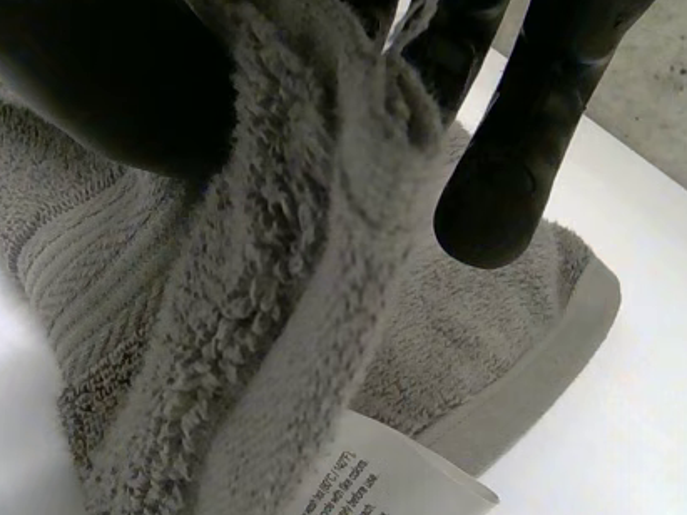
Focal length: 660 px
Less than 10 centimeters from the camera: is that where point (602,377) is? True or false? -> false
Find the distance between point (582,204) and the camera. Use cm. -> 47.2 centimeters from the camera.
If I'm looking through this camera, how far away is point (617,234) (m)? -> I'd say 0.453 meters.
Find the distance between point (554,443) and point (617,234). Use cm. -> ~24.5 centimeters
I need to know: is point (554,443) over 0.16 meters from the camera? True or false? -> true
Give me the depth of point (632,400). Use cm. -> Approximately 29.6 centimeters.
